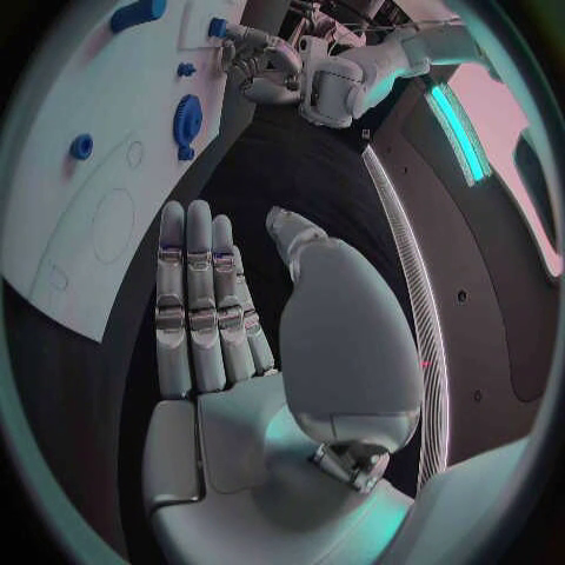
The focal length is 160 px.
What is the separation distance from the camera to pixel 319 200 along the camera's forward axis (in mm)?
1106

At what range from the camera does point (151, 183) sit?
14.3 centimetres

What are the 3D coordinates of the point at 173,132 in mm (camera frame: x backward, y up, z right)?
(-143, 156, -136)

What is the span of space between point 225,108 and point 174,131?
0.213 metres

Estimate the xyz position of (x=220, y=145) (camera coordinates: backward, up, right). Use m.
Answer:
(-0.356, 0.300, -0.158)

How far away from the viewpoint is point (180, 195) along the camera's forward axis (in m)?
0.257

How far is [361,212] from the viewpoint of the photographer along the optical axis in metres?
1.248

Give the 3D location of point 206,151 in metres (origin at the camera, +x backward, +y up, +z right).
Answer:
(-0.292, 0.239, -0.164)

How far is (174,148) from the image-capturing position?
16.1 centimetres

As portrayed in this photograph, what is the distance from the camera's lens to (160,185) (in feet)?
0.542

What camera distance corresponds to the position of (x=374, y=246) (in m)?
1.178

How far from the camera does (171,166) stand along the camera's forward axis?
0.173m

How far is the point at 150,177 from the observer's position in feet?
0.446

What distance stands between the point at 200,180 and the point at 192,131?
7.03 inches
